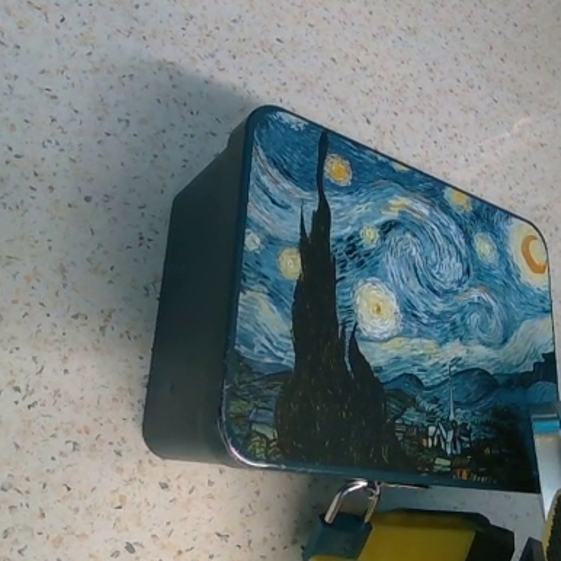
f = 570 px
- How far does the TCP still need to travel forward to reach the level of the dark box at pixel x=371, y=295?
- approximately 0.123 m
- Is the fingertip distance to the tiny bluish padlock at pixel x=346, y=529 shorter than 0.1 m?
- no
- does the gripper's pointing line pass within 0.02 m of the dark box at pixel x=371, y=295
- no
